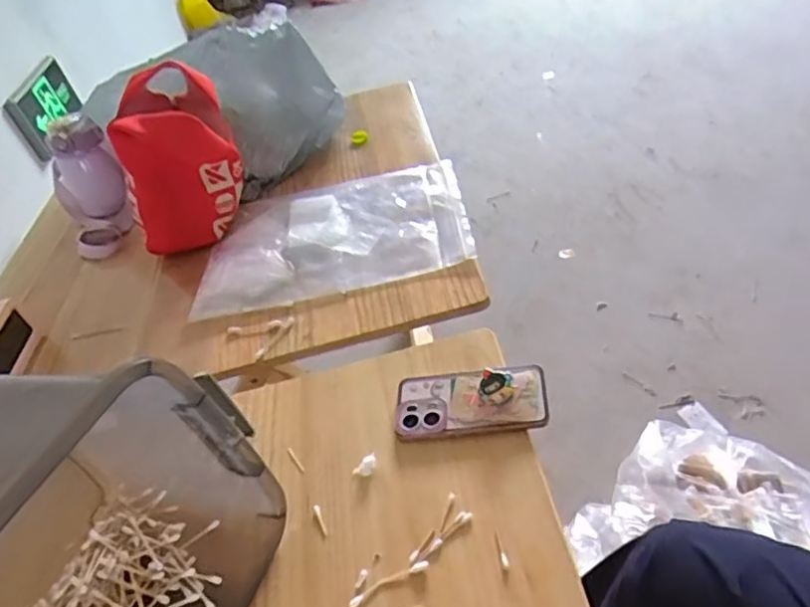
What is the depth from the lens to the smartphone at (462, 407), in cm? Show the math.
Opposite edges: (395, 410), (546, 394)
Real span across the view ≈ 16.4 cm
Span in the image = √((546 - 395)² + (410 - 394)²) = 152 px
Focal length ≈ 610 px
Distance = focal length · real span / span in the image = 610 · 16.4 / 152 = 65.8 cm
